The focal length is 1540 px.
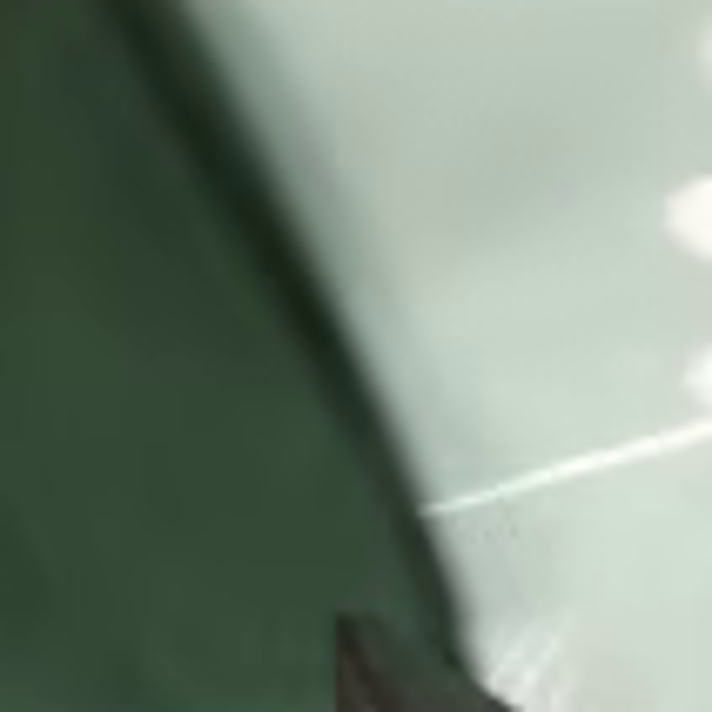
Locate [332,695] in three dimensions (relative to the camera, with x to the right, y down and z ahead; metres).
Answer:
(-0.004, 0.056, 0.257)

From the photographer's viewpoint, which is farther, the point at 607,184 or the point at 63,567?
the point at 63,567

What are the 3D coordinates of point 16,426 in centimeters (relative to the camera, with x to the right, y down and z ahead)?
(-5.9, 1.2, 26.3)

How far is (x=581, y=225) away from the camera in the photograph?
20.9 cm

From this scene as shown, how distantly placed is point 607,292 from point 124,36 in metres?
0.08

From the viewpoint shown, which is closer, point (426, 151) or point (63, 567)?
point (426, 151)

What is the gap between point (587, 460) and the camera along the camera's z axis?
22.2 cm

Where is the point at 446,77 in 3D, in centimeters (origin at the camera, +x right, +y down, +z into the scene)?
(1.2, -3.7, 20.9)

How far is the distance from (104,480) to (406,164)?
81 millimetres

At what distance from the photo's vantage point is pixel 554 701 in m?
0.24

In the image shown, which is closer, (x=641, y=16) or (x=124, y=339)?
(x=641, y=16)

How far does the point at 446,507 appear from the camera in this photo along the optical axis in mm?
235

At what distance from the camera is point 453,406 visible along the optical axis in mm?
228

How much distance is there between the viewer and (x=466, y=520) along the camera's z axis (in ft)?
0.77

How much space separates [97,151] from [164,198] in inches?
0.53

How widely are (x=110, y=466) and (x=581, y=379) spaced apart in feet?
0.27

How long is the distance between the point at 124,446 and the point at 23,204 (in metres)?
0.04

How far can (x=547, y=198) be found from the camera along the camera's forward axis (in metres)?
0.21

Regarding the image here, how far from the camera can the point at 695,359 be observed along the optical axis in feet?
0.69

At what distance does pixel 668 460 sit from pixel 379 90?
0.209ft

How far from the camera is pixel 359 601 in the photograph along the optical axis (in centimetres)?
24.9
